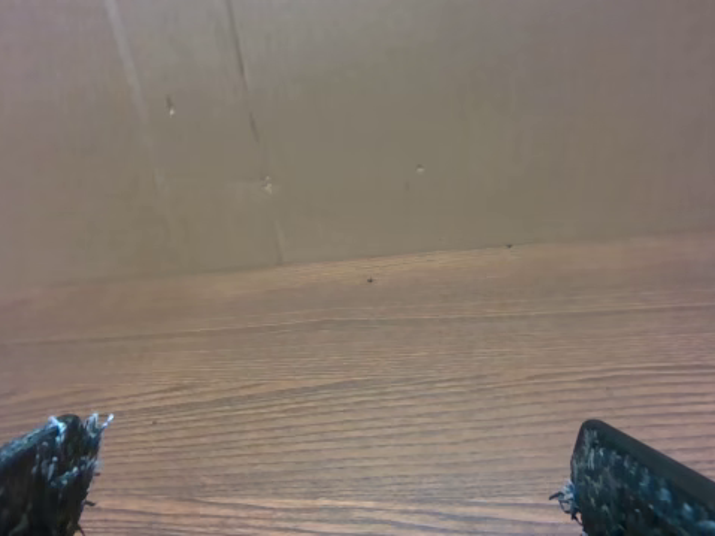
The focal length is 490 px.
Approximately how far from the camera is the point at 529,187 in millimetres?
584

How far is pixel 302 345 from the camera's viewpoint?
18.63 inches

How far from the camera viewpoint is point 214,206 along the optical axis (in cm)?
63.1

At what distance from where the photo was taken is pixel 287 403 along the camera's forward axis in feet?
1.301

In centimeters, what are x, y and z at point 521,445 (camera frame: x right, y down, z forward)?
(11.0, 11.9, 32.9)

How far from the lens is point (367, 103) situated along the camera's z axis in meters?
0.559

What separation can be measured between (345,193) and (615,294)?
0.319 m

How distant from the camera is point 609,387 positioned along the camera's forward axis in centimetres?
36.8

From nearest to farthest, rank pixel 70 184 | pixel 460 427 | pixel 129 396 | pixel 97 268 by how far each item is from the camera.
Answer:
pixel 460 427
pixel 129 396
pixel 70 184
pixel 97 268

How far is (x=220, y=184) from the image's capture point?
617 mm

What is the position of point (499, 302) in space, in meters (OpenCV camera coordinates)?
(0.144, 0.035, 0.499)

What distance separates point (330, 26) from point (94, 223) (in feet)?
1.359

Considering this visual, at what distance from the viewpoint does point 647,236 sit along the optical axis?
589mm

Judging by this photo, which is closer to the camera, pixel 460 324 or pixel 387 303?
pixel 460 324

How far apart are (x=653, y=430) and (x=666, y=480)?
30.7 cm

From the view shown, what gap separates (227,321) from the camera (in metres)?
0.537

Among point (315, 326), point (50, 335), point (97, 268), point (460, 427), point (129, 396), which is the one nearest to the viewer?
point (460, 427)

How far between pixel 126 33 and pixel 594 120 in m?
0.544

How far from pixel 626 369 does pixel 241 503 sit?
0.304 meters

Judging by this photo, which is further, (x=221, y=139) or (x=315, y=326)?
(x=221, y=139)

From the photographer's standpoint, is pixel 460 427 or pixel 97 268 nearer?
pixel 460 427

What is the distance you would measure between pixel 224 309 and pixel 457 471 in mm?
342

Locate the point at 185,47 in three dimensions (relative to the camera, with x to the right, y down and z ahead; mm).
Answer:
(-199, -256, 548)
